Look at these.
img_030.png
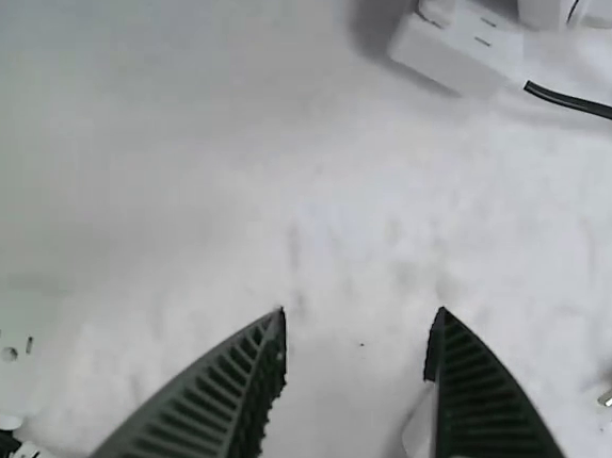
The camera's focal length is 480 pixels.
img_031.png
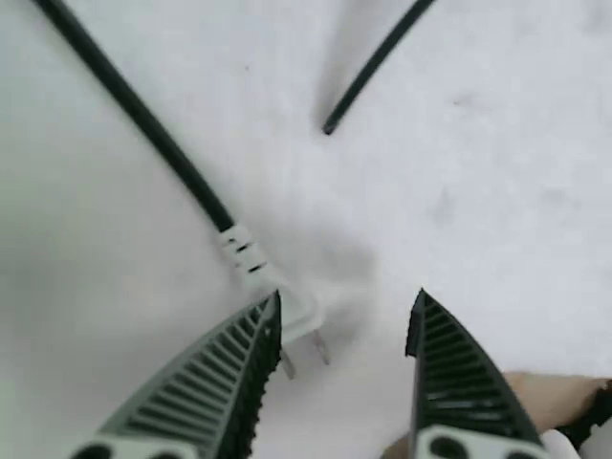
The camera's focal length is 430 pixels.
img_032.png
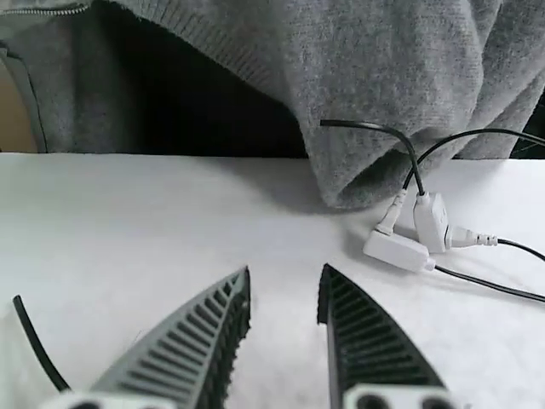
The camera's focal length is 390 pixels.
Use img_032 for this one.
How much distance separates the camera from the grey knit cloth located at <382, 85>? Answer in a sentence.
The distance between the lens and the grey knit cloth located at <382, 85> is 27.2 centimetres.

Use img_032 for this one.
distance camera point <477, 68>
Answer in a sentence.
The range from the camera to point <477, 68> is 27.1 centimetres.

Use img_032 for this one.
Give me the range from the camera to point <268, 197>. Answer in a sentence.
The range from the camera to point <268, 197> is 32.3 centimetres.

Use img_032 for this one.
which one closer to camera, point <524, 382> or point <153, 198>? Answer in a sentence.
Of point <524, 382> and point <153, 198>, the camera is closer to point <524, 382>.

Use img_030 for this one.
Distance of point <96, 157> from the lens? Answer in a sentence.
The range from the camera to point <96, 157> is 18.6 centimetres.

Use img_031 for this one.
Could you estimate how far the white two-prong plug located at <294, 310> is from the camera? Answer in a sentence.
Seen from the camera, the white two-prong plug located at <294, 310> lies at a depth of 15.2 centimetres.

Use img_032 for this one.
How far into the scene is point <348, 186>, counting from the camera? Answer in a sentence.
The z-distance from the camera to point <348, 186> is 31.5 centimetres.

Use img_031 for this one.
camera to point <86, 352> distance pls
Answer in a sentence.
The depth of point <86, 352> is 15.7 centimetres.

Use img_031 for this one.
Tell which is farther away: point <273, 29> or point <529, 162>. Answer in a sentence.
Comparing how far point <273, 29> and point <529, 162> are from the camera, the farther is point <529, 162>.

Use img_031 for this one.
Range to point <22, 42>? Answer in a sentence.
Relative to the camera, point <22, 42> sits at a depth of 10.9 centimetres.

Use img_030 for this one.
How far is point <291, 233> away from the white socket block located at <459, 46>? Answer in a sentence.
Taking depth into account, point <291, 233> and the white socket block located at <459, 46> are 9.2 centimetres apart.

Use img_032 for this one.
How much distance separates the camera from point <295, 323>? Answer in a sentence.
The camera is separated from point <295, 323> by 24.5 centimetres.

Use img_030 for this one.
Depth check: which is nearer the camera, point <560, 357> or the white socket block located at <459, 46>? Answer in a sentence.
From the camera's viewpoint, the closer of point <560, 357> and the white socket block located at <459, 46> is the white socket block located at <459, 46>.

